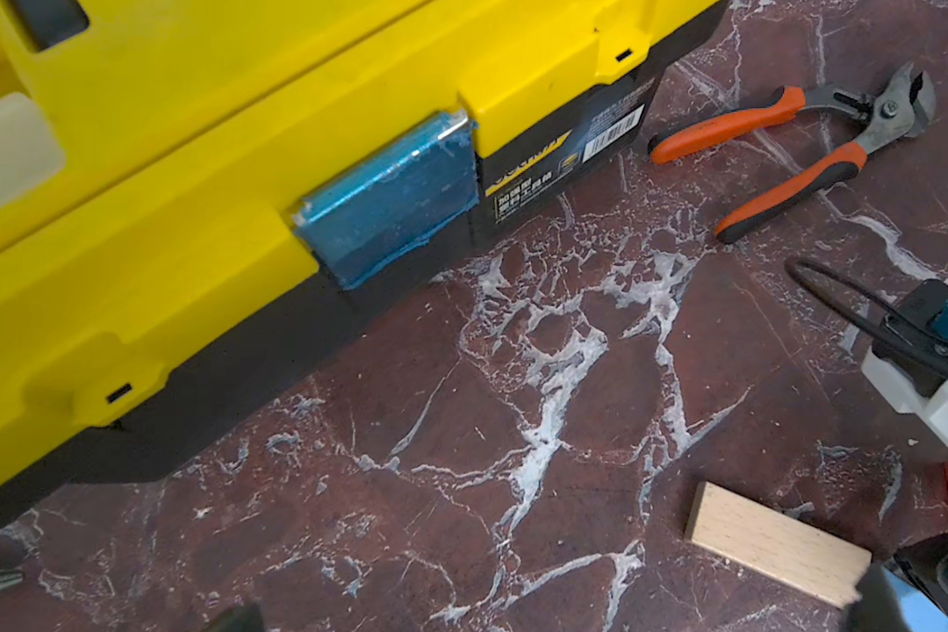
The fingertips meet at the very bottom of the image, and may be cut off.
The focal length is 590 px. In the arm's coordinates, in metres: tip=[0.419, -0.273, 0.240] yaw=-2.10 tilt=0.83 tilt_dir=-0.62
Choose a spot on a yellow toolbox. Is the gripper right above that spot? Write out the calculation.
Yellow toolbox: pixel (161, 89)
Spot straight below the gripper: (508, 559)
Offset right in the image ≈ -0.105 m
Offset up in the image ≈ 0.124 m
Image right, in the arm's axes = (cos(yaw), sin(yaw)) = (cos(-2.10), sin(-2.10)) = (-0.505, -0.863)
Image up, in the arm's axes = (-sin(yaw), cos(yaw)) = (0.863, -0.505)
Move = offset right * image right + offset up * image up = -0.105 * (-0.505, -0.863) + 0.124 * (0.863, -0.505) = (0.160, 0.028) m
New position = tip + move = (0.419, -0.273) + (0.160, 0.028) = (0.579, -0.245) m
Distance to move = sqrt(0.160^2 + 0.028^2) = 0.162 m
Lined up (within 0.02 m)? 0.162 >= 0.02, so no
